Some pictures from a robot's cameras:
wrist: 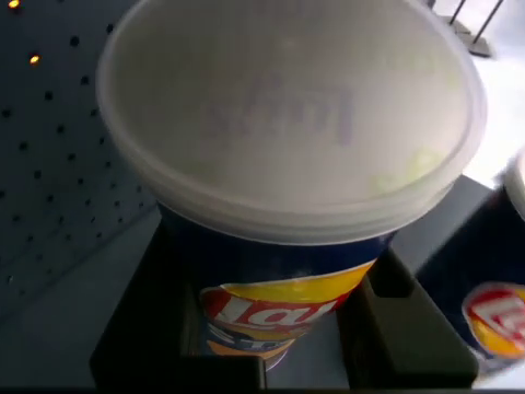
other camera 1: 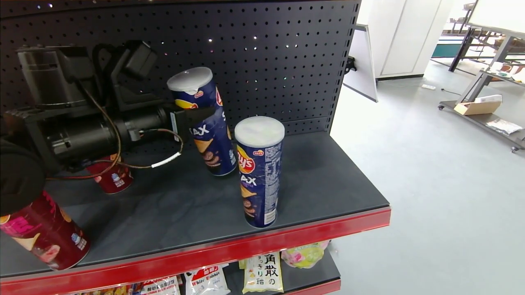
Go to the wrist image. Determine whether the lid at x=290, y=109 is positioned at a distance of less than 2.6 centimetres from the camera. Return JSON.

{"estimate": false}

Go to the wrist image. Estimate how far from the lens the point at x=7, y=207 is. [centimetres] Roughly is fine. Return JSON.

{"estimate_cm": 23}

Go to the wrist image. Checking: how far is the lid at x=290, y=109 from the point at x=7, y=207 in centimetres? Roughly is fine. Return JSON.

{"estimate_cm": 25}

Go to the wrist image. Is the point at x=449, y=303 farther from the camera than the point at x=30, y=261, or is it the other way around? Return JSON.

{"estimate": "point at x=30, y=261"}

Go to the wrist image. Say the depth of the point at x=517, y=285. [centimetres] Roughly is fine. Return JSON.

{"estimate_cm": 15}

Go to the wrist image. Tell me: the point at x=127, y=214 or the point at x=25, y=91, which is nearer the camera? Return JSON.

{"estimate": "point at x=25, y=91"}

